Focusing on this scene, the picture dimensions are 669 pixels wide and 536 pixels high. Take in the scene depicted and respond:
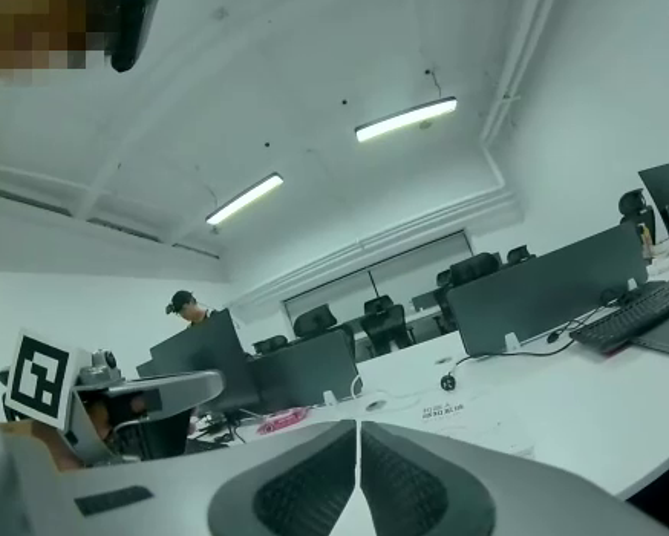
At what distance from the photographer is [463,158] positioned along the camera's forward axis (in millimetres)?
3277

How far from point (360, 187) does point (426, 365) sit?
335.4cm

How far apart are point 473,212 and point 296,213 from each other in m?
2.882

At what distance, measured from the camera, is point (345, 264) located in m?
3.639

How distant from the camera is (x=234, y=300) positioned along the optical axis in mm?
4036

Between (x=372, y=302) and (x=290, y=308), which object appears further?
(x=290, y=308)

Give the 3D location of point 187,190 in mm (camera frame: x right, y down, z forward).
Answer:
(-2097, -1146, 3051)

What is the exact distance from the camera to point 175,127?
2205 millimetres

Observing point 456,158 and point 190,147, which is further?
point 456,158

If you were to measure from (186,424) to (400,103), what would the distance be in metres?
3.614

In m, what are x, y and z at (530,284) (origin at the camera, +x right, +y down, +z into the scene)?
(0.610, 0.031, 0.577)

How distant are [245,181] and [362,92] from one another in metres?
1.974

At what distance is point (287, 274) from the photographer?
3717mm

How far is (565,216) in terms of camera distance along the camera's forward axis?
207.8 cm

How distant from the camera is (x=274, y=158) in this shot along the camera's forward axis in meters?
3.119

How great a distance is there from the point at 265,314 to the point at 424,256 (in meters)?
3.096

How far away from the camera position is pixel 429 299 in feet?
11.230

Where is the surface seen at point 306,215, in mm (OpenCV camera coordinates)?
(-469, -898, 3937)

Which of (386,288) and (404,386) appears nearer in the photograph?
(404,386)

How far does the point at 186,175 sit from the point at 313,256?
2.196 m

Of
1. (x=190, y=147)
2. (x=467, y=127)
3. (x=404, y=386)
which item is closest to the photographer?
(x=404, y=386)

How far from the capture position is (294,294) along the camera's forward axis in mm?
4198

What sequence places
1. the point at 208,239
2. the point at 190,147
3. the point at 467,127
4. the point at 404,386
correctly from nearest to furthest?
the point at 404,386 → the point at 190,147 → the point at 467,127 → the point at 208,239
